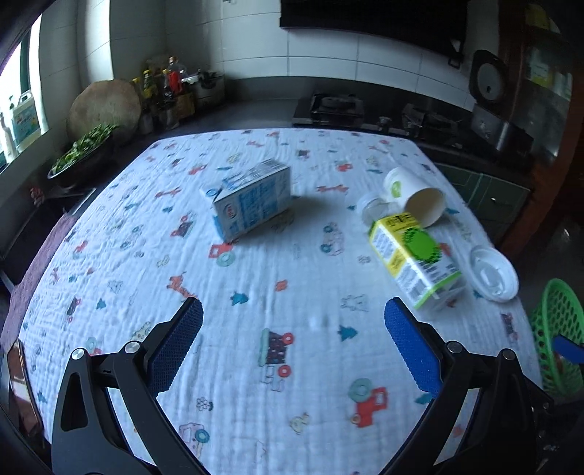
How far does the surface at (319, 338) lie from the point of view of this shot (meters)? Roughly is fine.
Around 0.19 meters.
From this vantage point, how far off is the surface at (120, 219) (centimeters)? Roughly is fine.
Around 31 centimeters.
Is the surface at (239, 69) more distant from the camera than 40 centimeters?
Yes.
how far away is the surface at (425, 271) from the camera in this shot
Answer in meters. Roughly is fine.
Around 0.18 meters.
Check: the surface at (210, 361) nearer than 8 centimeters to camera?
No.
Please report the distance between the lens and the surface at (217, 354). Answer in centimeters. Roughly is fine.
Around 17 centimeters.
